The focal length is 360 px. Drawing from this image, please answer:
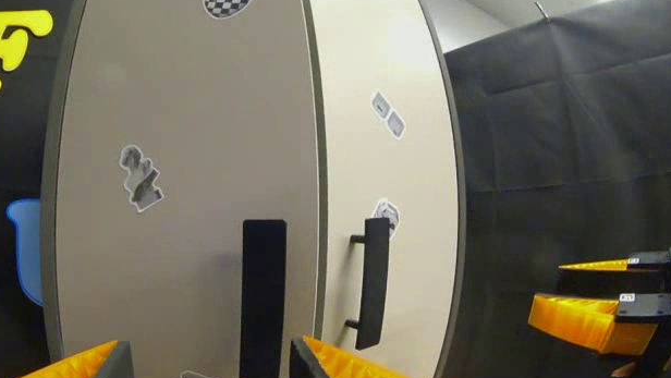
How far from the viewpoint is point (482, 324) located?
132.8 cm

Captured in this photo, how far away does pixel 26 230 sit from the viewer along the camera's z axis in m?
0.57

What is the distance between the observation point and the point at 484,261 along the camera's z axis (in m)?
1.41

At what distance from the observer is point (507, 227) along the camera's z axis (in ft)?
4.53

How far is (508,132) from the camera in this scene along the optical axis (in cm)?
137.5

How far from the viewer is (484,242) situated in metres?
1.43

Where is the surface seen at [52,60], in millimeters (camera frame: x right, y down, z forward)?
(-701, -397, 624)

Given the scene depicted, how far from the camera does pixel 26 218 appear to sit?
0.57 m

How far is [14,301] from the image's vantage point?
1.732ft

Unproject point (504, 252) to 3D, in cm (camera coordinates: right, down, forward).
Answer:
(75.3, 29.4, 135.8)

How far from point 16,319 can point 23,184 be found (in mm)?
401

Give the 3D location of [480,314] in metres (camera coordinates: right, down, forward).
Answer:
(0.679, 0.589, 1.345)

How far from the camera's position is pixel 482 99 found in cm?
146.9
